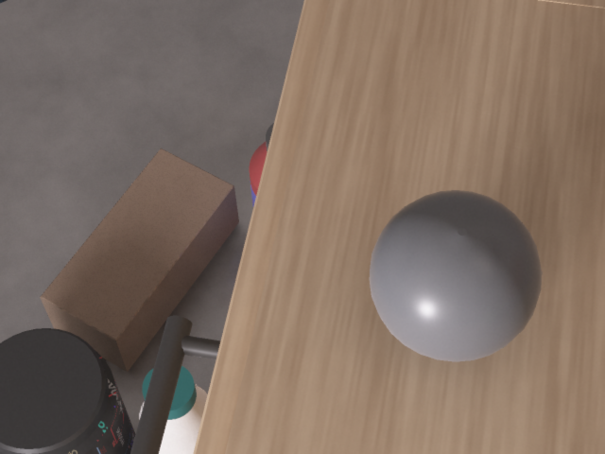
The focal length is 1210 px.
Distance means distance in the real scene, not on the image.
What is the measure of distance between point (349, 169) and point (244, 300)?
0.213 feet

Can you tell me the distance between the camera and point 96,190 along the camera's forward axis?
3.059 ft

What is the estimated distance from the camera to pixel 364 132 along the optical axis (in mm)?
469

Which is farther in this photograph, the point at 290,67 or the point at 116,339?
the point at 116,339

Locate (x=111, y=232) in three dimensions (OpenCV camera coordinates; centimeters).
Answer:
(-13.4, 0.4, 85.3)

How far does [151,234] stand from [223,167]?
0.368ft

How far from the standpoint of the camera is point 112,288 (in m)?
0.829

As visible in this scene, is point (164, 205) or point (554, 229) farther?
point (164, 205)

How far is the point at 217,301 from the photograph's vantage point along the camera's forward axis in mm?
880

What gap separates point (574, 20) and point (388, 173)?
0.353 ft

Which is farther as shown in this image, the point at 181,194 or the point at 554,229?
the point at 181,194

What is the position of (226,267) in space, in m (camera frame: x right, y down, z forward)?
(-0.056, 0.030, 0.894)

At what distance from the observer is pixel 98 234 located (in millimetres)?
852

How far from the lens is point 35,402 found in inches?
27.95

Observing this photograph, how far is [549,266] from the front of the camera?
43.7cm

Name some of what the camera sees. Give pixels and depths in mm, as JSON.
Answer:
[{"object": "ball", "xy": [455, 275], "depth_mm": 375}]

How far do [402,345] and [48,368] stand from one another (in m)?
0.354

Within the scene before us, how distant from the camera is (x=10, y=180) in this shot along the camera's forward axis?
0.940 metres
